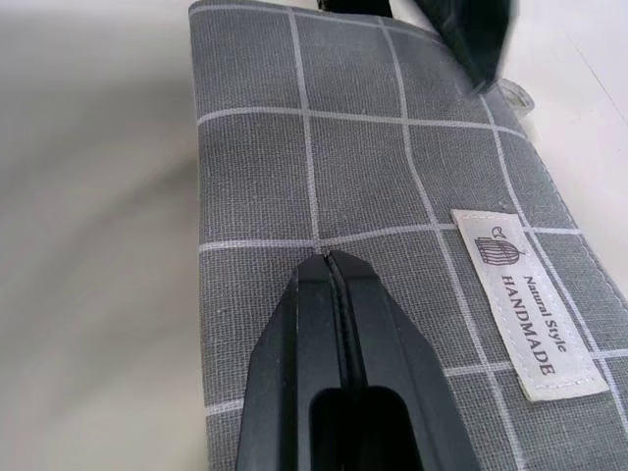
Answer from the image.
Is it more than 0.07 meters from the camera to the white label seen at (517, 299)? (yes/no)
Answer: yes
